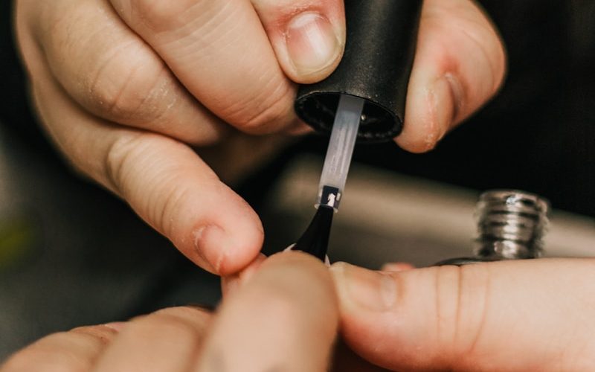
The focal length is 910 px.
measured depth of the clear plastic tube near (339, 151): 14 cm
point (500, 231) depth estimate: 15 cm
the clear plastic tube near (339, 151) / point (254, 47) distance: 2 cm
